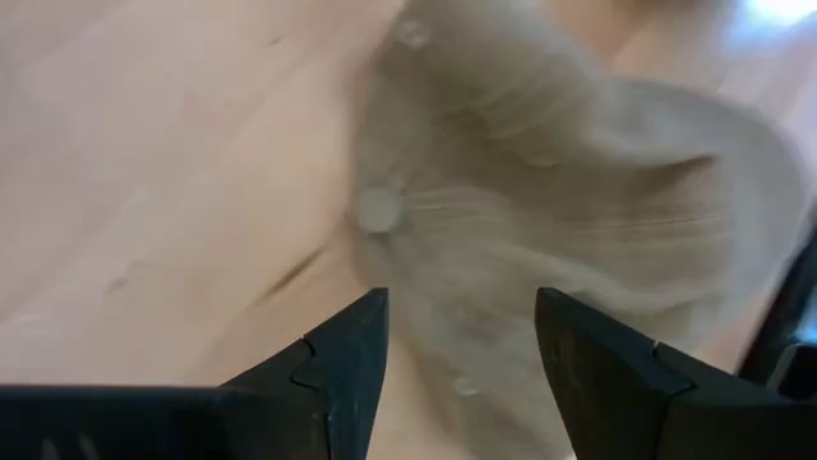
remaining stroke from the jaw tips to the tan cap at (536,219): 69 millimeters
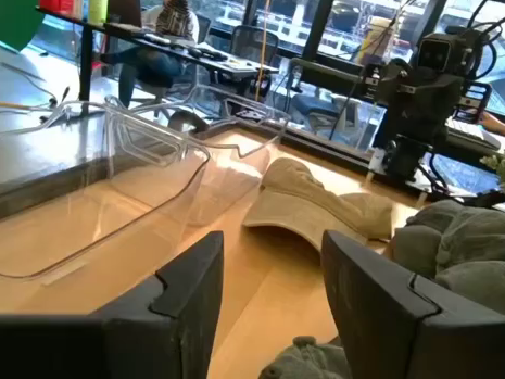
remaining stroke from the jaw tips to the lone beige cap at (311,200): 309 millimeters
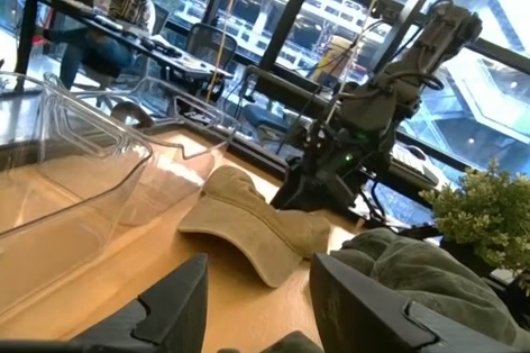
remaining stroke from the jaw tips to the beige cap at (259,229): 289 millimeters
